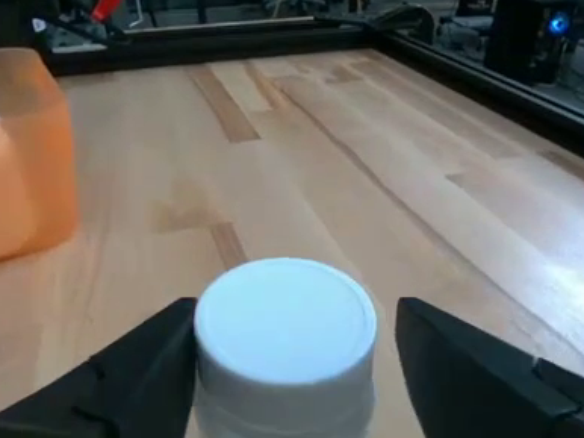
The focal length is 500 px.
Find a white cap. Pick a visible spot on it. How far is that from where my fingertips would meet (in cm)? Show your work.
Where the fingertips would meet: pixel (308, 323), depth ≈ 10.9 cm
White cap: pixel (286, 312), depth ≈ 9.5 cm
Forward = object depth − fingertip depth = 9.5 − 10.9 = -1.4 cm
Right of the fingertips ≈ -0.6 cm
Down from the fingertips ≈ -0.4 cm
Total distance = √(forward² + right² + down²) = √((-1.4)² + (-0.6)² + (-0.4)²) = 1.6 cm
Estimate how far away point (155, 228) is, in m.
0.250
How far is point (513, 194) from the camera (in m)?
0.271
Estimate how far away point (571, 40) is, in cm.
286.9
